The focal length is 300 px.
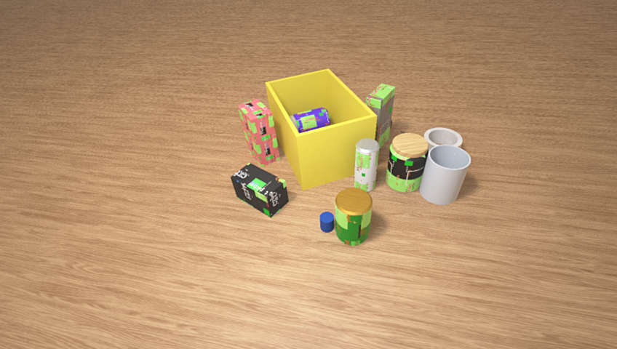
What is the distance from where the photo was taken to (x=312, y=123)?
907 mm

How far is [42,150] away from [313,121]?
91.2 cm

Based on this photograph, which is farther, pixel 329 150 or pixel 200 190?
pixel 200 190

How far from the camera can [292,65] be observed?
53.91 inches

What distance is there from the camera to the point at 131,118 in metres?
1.116

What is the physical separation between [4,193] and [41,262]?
35.8 centimetres

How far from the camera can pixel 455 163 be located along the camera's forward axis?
2.334 ft

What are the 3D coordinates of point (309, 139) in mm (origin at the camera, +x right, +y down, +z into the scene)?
(2, -79, 679)

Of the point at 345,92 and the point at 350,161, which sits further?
the point at 345,92

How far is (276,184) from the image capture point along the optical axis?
2.274ft

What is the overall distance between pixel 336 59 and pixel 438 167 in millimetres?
912

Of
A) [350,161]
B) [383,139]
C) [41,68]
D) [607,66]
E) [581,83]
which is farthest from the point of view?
[41,68]

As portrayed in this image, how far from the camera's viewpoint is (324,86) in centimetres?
93.9

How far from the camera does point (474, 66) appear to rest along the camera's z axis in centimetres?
123.6

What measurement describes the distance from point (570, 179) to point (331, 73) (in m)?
0.676

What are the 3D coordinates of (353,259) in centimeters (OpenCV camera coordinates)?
(9.4, 17.7, 61.8)

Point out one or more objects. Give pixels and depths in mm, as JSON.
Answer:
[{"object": "box", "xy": [383, 110], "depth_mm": 786}, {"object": "can", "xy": [353, 216], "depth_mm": 572}, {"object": "jar", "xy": [311, 120], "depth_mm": 904}]

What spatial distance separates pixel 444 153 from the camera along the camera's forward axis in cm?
70.9
